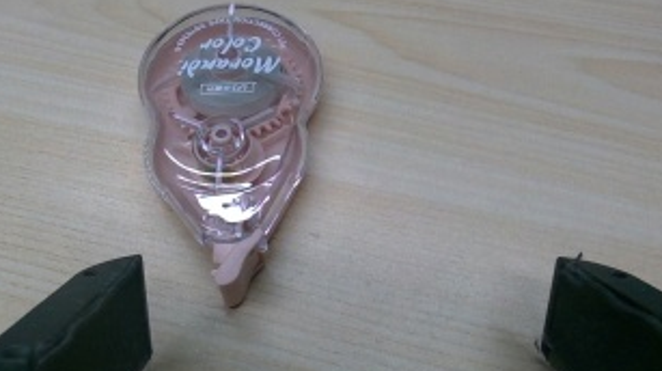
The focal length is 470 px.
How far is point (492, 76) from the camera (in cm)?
14.6
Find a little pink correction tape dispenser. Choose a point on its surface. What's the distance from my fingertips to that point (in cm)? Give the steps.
Where the fingertips would meet: pixel (342, 272), depth ≈ 11.2 cm
Little pink correction tape dispenser: pixel (231, 65), depth ≈ 12.5 cm
Ahead = object depth − fingertip depth = 12.5 − 11.2 = 1.3 cm
Right of the fingertips ≈ -2.9 cm
Down from the fingertips ≈ -5.5 cm
Straight-line distance = √(ahead² + right² + down²) = √(1.3² + (-2.9)² + (-5.5)²) = 6.4 cm
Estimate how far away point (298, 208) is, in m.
0.12
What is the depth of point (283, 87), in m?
0.12
